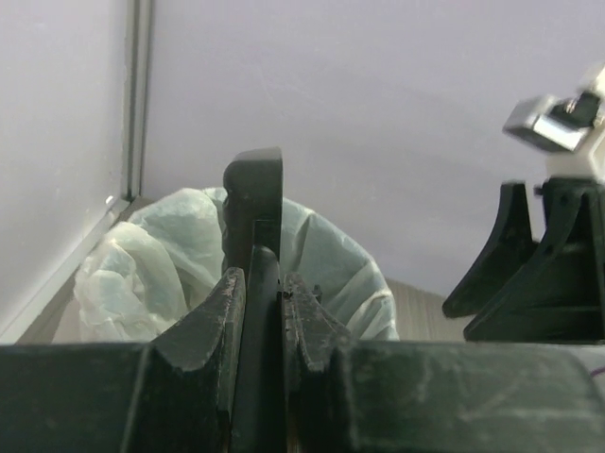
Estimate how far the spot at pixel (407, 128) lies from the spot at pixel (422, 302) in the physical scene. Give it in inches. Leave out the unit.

12.3

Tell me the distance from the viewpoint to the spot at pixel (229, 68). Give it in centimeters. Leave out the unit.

60.3

